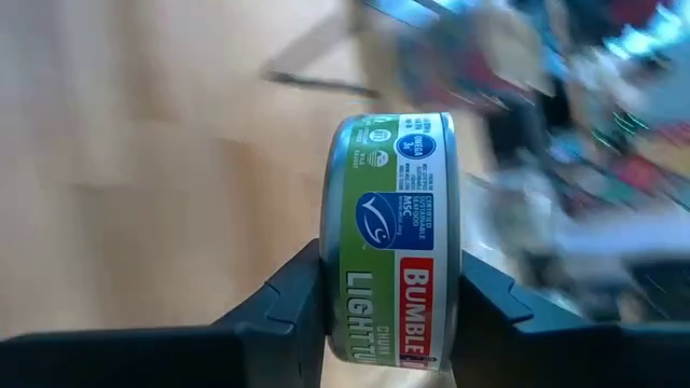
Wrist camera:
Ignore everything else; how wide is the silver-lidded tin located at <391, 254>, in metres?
Around 0.032 m
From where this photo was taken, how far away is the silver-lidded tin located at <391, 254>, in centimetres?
Around 7.9 cm
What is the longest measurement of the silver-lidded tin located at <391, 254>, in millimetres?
Around 66 mm
